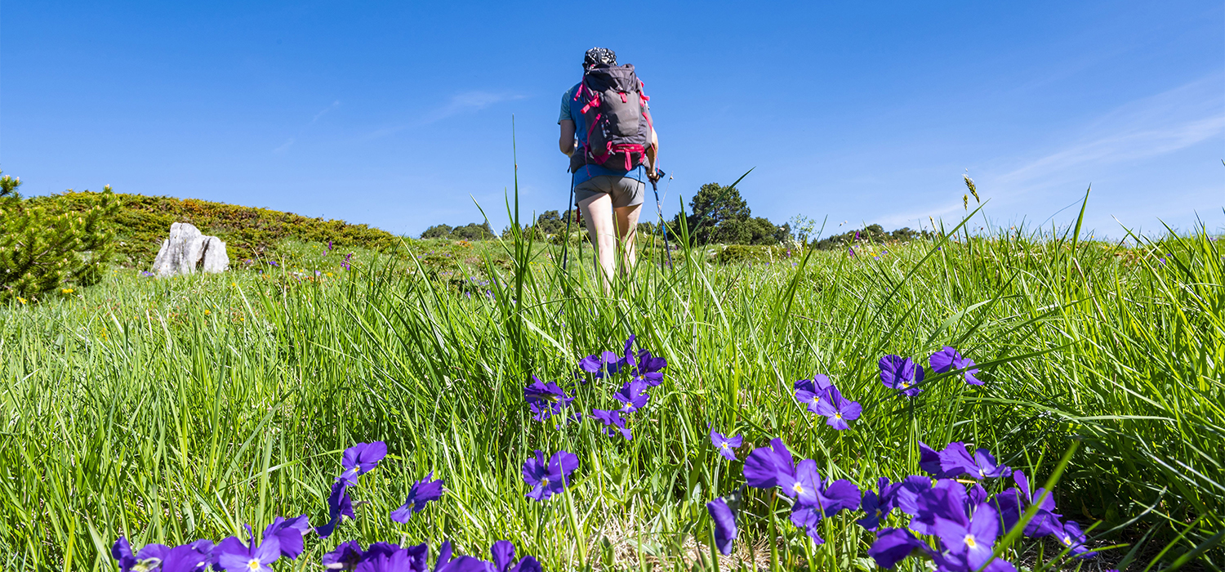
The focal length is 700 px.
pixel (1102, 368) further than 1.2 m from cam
yes
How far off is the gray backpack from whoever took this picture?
Maybe 4.30 m.
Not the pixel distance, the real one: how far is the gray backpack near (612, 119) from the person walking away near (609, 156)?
Close to 0.22 m.
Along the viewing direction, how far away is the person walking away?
Estimated at 4.35 m.
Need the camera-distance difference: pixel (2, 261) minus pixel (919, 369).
3.82 m behind.
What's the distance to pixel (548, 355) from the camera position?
Estimated at 1.93 m.
